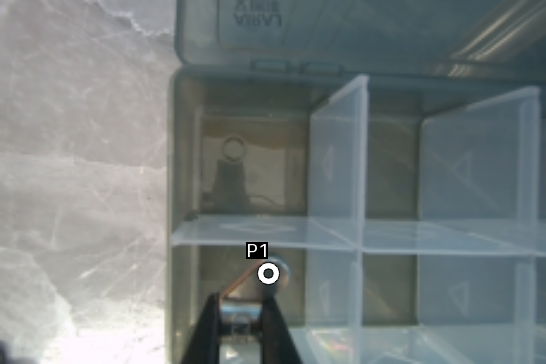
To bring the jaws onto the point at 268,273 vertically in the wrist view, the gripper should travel 2.0 centimeters up.
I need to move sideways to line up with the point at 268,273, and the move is 1.1 centimeters to the right.
